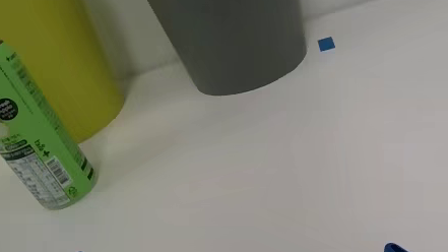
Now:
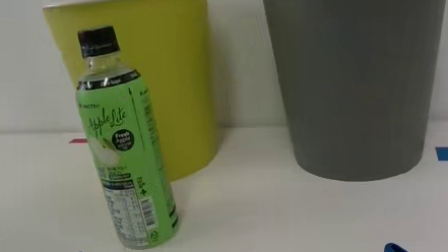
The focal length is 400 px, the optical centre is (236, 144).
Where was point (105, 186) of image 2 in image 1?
[6, 159]
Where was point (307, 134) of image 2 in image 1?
[195, 59]
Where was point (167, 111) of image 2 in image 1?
[54, 73]
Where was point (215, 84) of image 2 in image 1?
[104, 37]
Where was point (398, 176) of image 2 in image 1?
[288, 75]
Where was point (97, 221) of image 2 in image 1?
[18, 197]
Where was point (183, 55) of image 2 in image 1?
[51, 12]
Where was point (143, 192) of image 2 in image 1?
[46, 153]
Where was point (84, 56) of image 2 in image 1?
out of view
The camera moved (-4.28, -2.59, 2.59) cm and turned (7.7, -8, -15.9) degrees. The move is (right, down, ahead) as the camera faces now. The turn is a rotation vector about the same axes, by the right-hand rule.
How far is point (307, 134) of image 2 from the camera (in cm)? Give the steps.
Match in image 1: (195, 59)
Lens distortion: small
With the camera's turn undone = (195, 59) rotated by (-7.7, 8, 15.9) degrees = (268, 113)
Parallax in x = 268 − 307 = -39 px
Pixels from centre = 268 − 236 = 32 px
Depth = (focal length × move right − pixels from centre × move ahead) ÷ parallax = (400 × (-4.28) − 32 × 2.59) ÷ (-39) = (-1712 − 82.88) ÷ (-39) = -1794.88 ÷ (-39) = 46.0 cm
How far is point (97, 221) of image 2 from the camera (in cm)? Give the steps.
Match in image 1: (18, 197)
Lens distortion: small
With the camera's turn undone = (18, 197) rotated by (-7.7, 8, 15.9) degrees = (69, 195)
Parallax in x = 69 − 97 = -28 px
Pixels from centre = 69 − 236 = -167 px
Depth = (focal length × move right − pixels from centre × move ahead) ÷ parallax = (400 × (-4.28) − (-167) × 2.59) ÷ (-28) = (-1712 − (-432.53)) ÷ (-28) = -1279.47 ÷ (-28) = 45.7 cm
